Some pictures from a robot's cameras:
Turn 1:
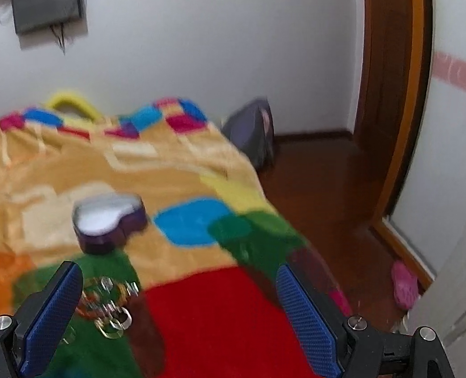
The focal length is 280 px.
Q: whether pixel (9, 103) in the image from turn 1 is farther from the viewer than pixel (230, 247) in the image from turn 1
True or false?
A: true
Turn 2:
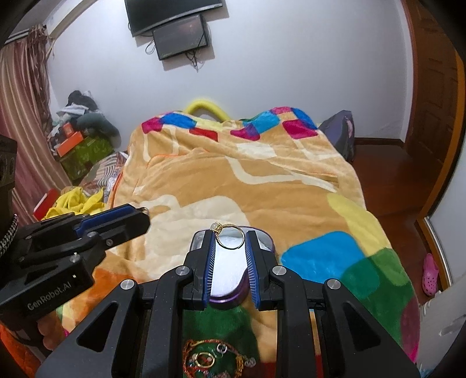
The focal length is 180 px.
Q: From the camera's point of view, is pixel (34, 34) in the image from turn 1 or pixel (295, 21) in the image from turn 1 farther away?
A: I think pixel (295, 21) in the image from turn 1.
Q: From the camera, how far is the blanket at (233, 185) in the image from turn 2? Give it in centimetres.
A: The camera is 30.5 cm from the blanket at (233, 185) in the image from turn 2.
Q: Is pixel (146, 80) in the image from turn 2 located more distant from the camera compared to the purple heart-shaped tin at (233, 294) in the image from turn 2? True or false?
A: true
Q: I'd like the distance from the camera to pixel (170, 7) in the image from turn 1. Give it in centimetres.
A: 125.6 cm, roughly.
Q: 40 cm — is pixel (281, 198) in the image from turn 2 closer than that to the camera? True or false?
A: true
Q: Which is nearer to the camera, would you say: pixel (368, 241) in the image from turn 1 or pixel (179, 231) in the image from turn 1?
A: The closer one is pixel (179, 231) in the image from turn 1.
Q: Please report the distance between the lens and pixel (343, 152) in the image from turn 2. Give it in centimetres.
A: It's about 108.6 cm away.
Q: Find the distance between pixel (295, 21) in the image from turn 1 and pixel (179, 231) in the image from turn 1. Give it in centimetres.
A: I'd say 172.0 cm.
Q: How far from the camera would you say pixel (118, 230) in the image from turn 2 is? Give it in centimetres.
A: About 10.4 cm.
